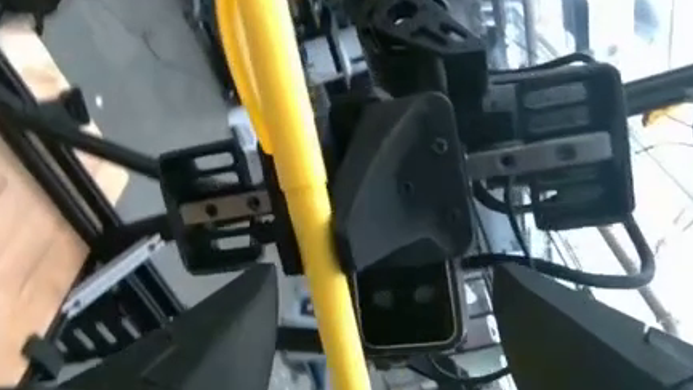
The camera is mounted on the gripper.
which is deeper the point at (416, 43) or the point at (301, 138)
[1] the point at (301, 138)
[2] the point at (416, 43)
2
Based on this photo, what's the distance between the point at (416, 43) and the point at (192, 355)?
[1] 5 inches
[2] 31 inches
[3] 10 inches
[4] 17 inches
3
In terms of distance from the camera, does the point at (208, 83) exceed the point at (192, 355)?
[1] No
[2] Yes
2
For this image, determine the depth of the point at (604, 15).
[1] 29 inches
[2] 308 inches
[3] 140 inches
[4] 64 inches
3
